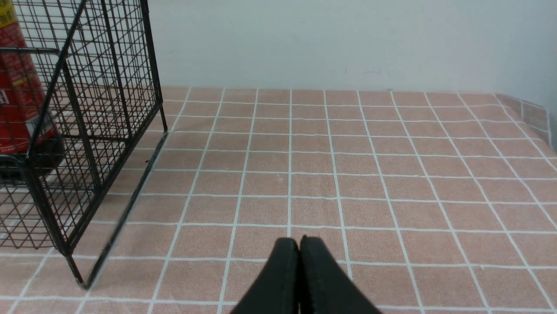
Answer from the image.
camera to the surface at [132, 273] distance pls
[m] 0.294 m
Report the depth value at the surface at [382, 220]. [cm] 34.4 cm
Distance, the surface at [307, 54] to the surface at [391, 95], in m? 0.130 m
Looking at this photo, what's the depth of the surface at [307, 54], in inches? 21.1 in
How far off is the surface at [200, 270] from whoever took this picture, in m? 0.297 m
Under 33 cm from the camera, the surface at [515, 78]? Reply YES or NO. NO
